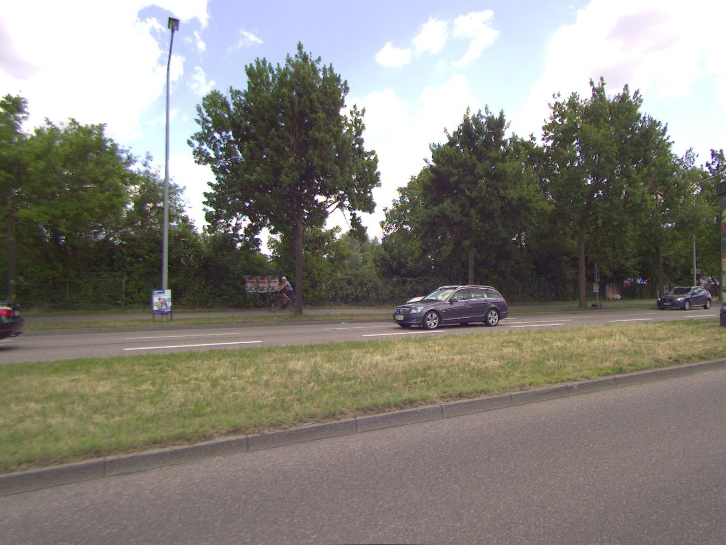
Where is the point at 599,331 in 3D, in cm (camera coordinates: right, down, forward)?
(559, 134, 1029)

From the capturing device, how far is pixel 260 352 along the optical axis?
24.7ft

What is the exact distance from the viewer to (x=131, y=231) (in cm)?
2373

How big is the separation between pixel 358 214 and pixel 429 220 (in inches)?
154

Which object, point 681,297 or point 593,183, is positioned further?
point 681,297

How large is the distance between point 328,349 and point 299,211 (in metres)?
12.3

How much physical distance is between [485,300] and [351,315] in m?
6.35

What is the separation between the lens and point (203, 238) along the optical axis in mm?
24894

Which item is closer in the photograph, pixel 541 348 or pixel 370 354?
pixel 370 354

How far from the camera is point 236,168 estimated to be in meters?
18.0

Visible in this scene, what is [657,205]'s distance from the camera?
26345 millimetres

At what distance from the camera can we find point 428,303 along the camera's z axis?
49.8 feet

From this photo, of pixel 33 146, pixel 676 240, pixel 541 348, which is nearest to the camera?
pixel 541 348

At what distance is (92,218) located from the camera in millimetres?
20814

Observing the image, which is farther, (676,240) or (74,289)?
(676,240)

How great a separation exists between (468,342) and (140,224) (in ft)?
61.4

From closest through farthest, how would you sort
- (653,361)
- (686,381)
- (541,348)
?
(686,381), (653,361), (541,348)

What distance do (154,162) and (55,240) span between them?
19.4 ft

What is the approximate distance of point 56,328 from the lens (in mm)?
14812

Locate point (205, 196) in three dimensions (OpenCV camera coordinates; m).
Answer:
(-7.26, -3.35, 21.10)

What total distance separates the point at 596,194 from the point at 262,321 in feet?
72.9

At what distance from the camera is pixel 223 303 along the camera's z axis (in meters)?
23.5

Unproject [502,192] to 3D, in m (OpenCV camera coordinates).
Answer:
(7.49, -4.09, 23.60)
